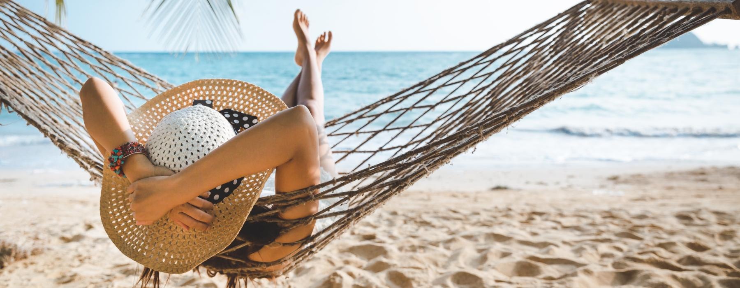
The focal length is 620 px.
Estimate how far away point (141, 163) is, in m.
1.20
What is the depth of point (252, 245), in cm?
140.6
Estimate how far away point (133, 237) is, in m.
1.29
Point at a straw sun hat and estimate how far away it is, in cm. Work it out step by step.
Pixel: (196, 138)
Edge pixels: (146, 265), (229, 81)
Size in pixels = sqrt((229 - 146)^2 + (265 - 81)^2) = 202 px
Physical size ≈ 42.0 cm
Distance = focal length * physical size / size in pixels = 620 * 42.0 / 202 = 128.9 cm
